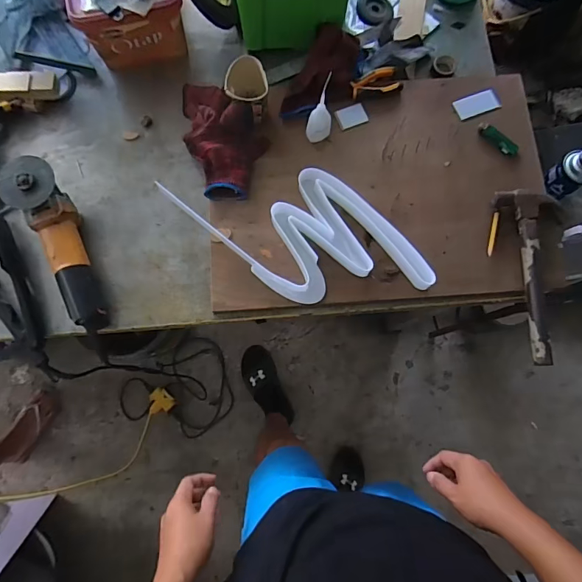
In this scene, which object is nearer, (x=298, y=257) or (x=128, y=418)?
(x=298, y=257)

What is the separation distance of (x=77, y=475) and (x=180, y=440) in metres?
0.34

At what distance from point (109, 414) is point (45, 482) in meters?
0.27

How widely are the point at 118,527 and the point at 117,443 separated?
9.61 inches

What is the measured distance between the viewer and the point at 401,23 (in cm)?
81.0

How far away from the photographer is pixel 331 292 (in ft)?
2.26

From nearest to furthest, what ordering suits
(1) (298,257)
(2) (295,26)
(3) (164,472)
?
(1) (298,257), (2) (295,26), (3) (164,472)

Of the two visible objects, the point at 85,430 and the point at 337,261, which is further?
the point at 85,430

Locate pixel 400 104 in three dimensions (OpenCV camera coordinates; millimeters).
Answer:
(201, -341, 754)

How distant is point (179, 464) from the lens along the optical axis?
131.6 cm

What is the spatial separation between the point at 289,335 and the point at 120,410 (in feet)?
1.99

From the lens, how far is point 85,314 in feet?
2.15

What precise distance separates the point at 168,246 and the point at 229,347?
73.8 centimetres

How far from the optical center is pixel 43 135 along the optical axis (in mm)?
765

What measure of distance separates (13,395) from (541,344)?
1511mm

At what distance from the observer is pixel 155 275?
704mm

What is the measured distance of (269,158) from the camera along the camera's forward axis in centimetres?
73.9

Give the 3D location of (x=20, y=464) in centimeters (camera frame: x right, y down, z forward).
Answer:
(-84.4, 54.1, 128.2)

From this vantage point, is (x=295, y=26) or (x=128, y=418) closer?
(x=295, y=26)

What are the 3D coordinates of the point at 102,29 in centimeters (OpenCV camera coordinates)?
(-32.5, -45.2, 70.9)

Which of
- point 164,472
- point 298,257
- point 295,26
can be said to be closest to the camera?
point 298,257

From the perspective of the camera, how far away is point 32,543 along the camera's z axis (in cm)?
108.7

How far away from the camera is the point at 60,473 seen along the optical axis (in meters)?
1.30
